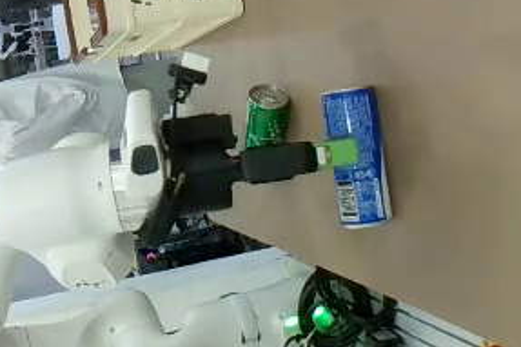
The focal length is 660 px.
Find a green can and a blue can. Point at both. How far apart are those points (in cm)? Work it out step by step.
Green can: at (267, 120), depth ≈ 81.8 cm
Blue can: at (347, 109), depth ≈ 60.9 cm
Gap in the image plane ≈ 5.8 cm
Depth gap = 81.8 − 60.9 = 20.9 cm
Distance = √(gap in the image plane² + depth gap²) = √(5.8² + 20.9²) = 21.7 cm
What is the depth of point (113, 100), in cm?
192.8
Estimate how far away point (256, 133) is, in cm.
83.4
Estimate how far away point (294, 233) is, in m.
0.899
